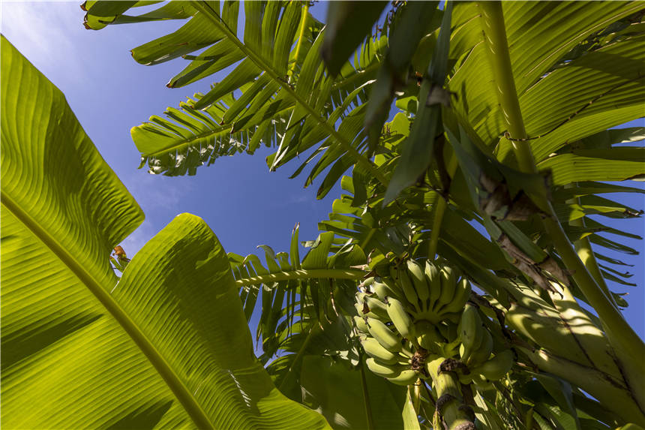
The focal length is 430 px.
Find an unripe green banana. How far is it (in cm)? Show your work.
Location: (469, 331)
Opposite edges: (464, 362), (472, 305)
Size in pixels = sqrt((472 - 464)**2 + (362 - 305)**2) = 58 px
Actual size ~ 12.7 cm
Distance = focal length * actual size / size in pixels = 430 * 12.7 / 58 = 94.2 cm
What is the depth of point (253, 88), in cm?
114.5
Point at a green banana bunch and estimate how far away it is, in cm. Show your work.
Location: (412, 319)
Opposite edges: (367, 367), (457, 272)
Size in pixels = sqrt((457 - 367)**2 + (367 - 272)**2) = 131 px
Actual size ~ 32.4 cm
Distance = focal length * actual size / size in pixels = 430 * 32.4 / 131 = 106.4 cm
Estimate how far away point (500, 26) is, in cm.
84.0
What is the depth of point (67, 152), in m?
0.866
